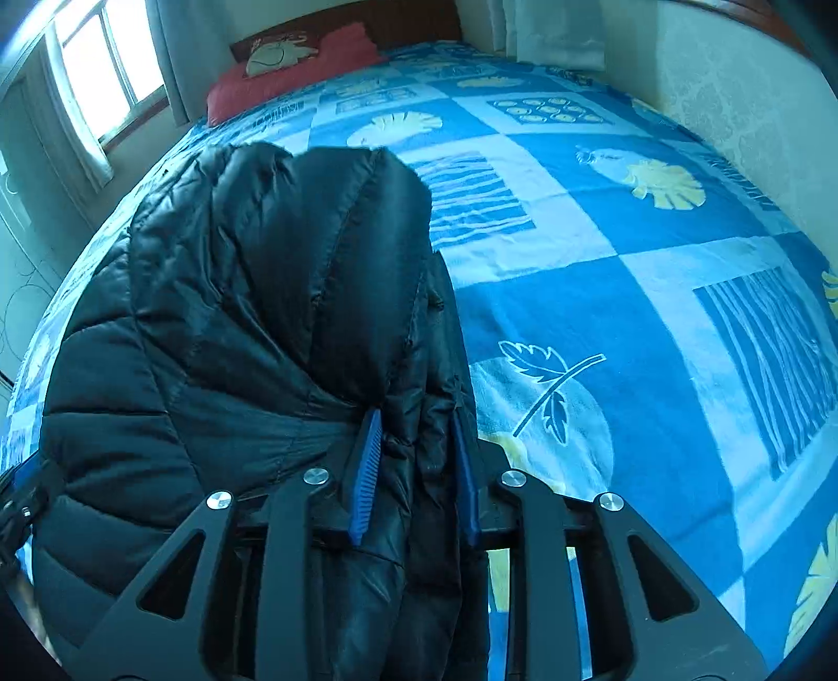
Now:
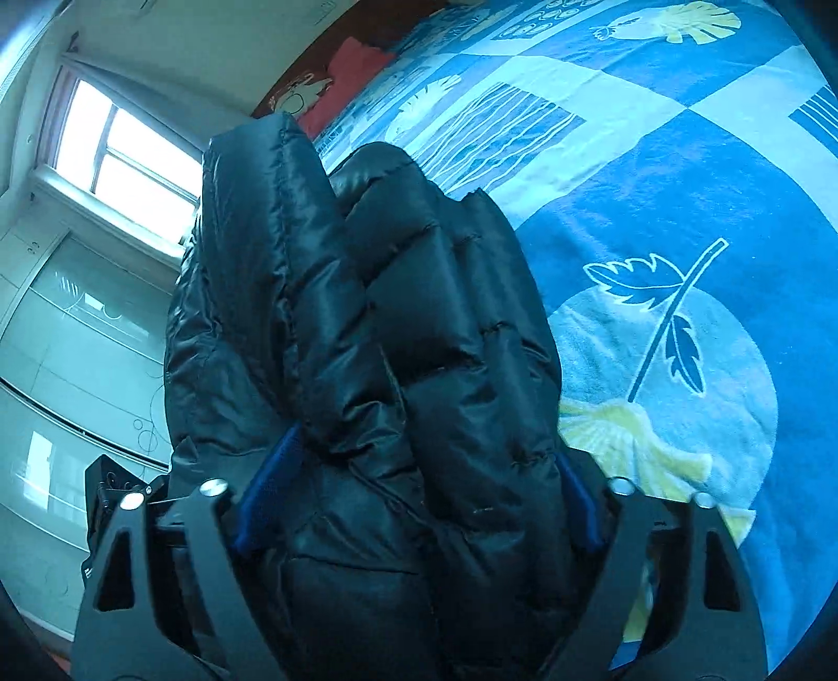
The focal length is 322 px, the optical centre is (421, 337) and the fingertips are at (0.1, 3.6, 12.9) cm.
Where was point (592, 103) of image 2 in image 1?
[548, 216]
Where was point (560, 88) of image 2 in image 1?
[529, 190]
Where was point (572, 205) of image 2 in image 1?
[502, 291]
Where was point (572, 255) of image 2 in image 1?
[492, 329]
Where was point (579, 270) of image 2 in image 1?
[495, 342]
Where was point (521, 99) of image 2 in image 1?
[491, 180]
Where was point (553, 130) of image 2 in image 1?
[508, 222]
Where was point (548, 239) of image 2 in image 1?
[477, 310]
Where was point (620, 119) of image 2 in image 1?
[565, 240]
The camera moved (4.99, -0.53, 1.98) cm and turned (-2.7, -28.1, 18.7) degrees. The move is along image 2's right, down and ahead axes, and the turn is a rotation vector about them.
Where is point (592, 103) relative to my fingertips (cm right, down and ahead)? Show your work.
In image 1: (548, 216)
Lens distortion: too large to triangulate
Depth by eye ≈ 13.0 cm
Right of the camera ≈ 10.0 cm
Down from the camera ≈ -13.7 cm
Offset = (right, down, depth) - fingertips = (10.0, -13.7, 13.0) - (0.1, 3.6, 12.9) = (9.9, -17.3, 0.1) cm
If I closed now, would that point be between the fingertips? no
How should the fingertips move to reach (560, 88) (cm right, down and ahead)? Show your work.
In image 1: (529, 190)
Lens distortion: too large to triangulate
Depth by eye ≈ 15.4 cm
Right of the camera ≈ 9.5 cm
Down from the camera ≈ -17.0 cm
Offset = (right, down, depth) - fingertips = (9.5, -17.0, 15.4) - (0.1, 3.6, 12.9) = (9.4, -20.6, 2.5) cm
If I closed now, would that point be between the fingertips? no
